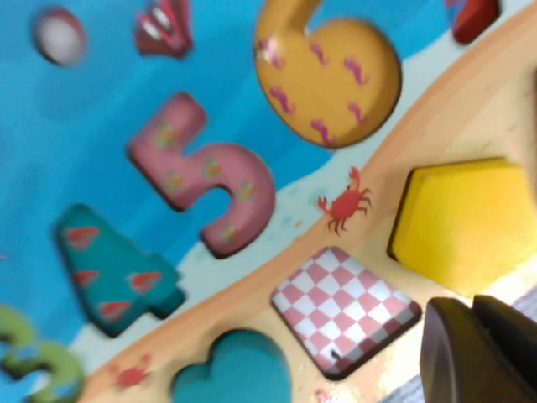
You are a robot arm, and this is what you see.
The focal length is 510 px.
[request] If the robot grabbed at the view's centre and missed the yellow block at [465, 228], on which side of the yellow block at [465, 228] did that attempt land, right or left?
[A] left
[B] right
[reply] [A]
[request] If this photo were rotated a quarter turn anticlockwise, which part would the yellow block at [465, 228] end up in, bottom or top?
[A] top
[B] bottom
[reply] [A]
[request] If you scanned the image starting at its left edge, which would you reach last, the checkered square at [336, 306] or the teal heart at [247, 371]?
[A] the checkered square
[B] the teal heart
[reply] [A]
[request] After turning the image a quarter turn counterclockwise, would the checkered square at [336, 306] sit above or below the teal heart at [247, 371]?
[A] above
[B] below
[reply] [A]
